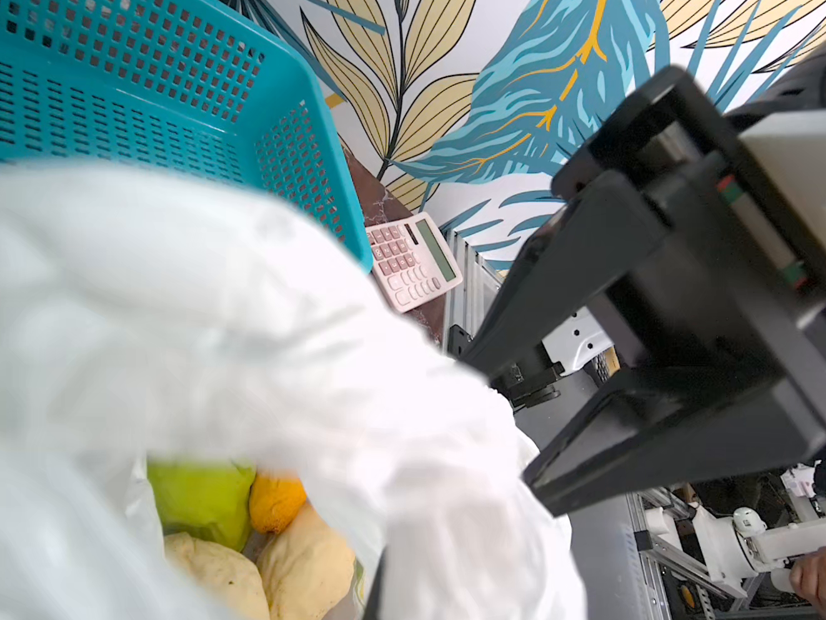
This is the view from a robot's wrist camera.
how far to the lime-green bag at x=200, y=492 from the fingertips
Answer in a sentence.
The lime-green bag is located 21.5 centimeters from the end effector's fingertips.
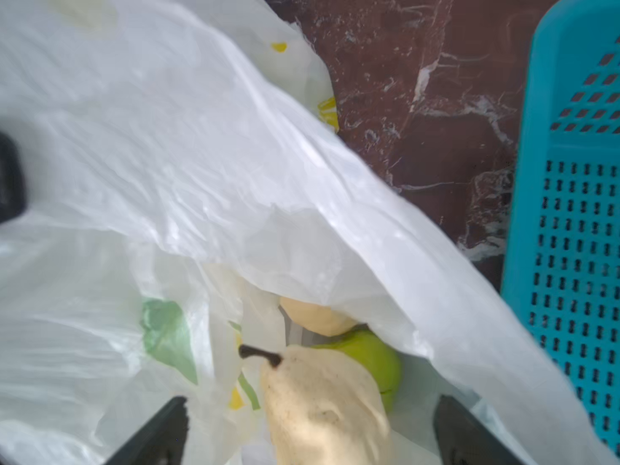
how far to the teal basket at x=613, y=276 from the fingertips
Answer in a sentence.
The teal basket is located 27.1 centimeters from the end effector's fingertips.
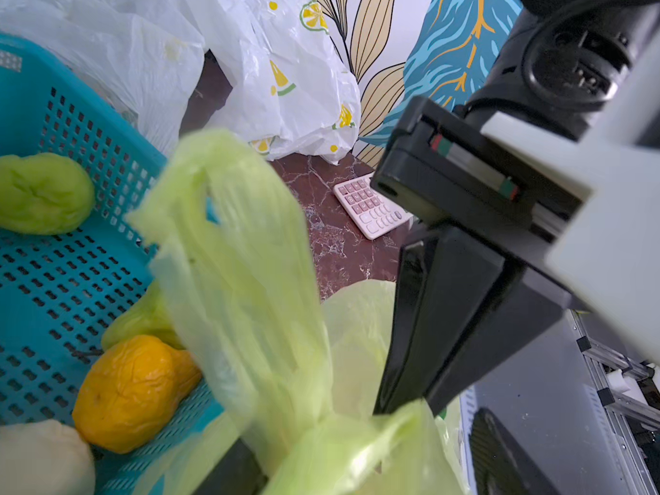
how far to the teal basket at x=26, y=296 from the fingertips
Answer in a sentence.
The teal basket is located 34.0 centimeters from the end effector's fingertips.
